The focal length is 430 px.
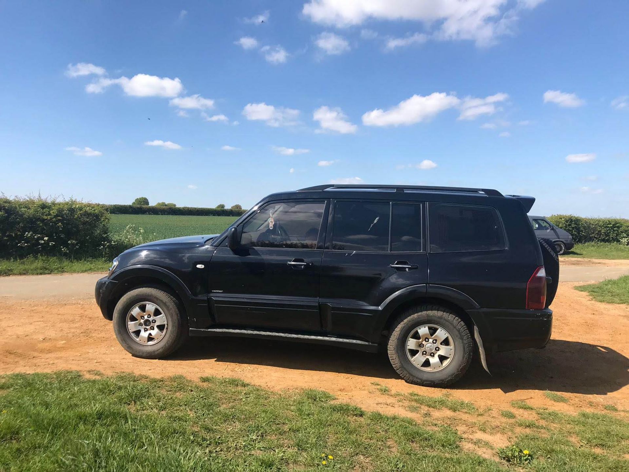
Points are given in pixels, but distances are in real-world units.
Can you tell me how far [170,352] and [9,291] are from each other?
6303mm

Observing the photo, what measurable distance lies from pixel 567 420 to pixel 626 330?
4.83 metres

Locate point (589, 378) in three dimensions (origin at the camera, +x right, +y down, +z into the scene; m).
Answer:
(3.31, 1.72, 5.22)

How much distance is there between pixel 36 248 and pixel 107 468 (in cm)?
1220

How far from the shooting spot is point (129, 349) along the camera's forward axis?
5.26 metres

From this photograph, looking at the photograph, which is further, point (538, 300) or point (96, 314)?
point (96, 314)

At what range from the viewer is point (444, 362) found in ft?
15.1

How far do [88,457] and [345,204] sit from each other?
11.2ft

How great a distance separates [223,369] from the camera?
4.94 metres

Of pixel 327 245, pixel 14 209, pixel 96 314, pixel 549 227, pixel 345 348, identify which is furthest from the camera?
pixel 549 227

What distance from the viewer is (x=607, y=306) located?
30.9 ft

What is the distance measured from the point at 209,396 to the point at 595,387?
14.1 ft

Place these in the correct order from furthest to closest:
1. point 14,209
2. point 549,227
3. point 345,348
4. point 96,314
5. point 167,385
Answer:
point 549,227, point 14,209, point 96,314, point 345,348, point 167,385

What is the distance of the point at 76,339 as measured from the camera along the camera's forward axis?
602 centimetres

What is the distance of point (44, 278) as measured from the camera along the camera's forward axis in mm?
11031

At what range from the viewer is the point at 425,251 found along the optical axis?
4762mm

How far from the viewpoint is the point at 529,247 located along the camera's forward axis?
4578 millimetres

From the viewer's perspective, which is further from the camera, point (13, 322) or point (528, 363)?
point (13, 322)

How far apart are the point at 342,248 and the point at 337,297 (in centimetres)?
55

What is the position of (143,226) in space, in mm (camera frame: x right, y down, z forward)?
(-12040, -634, 30422)

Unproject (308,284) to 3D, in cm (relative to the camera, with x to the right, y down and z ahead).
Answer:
(-7, 54, 483)

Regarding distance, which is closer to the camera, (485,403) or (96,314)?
(485,403)

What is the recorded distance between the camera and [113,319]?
534 centimetres
